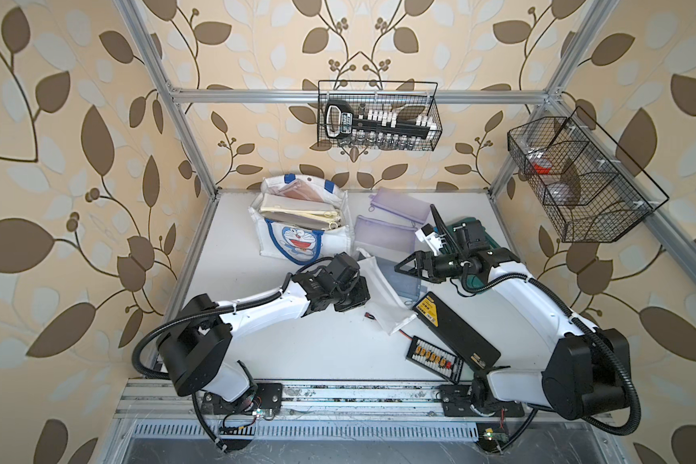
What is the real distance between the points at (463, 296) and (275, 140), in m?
0.803
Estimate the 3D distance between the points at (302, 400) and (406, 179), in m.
0.872
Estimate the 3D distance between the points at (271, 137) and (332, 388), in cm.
83.5
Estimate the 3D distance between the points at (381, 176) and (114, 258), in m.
0.926
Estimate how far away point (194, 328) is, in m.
0.490
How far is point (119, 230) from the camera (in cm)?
75.4
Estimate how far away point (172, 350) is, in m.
0.455
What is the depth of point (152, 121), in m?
0.898
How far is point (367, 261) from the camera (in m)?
0.897
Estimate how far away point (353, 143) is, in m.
0.902
